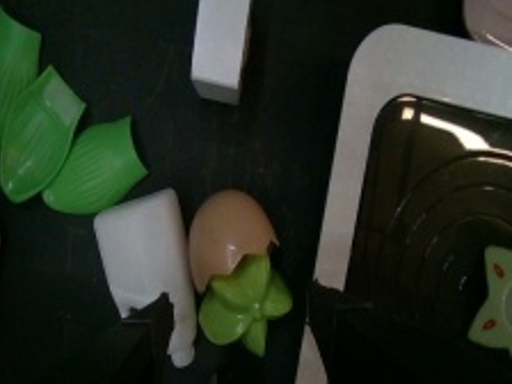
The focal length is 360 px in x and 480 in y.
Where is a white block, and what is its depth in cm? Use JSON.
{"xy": [225, 26], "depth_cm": 14.4}
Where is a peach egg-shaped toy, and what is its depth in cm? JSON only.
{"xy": [232, 232], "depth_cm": 15.9}
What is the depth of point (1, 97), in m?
0.18
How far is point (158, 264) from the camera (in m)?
0.17
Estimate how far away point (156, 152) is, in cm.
18.6
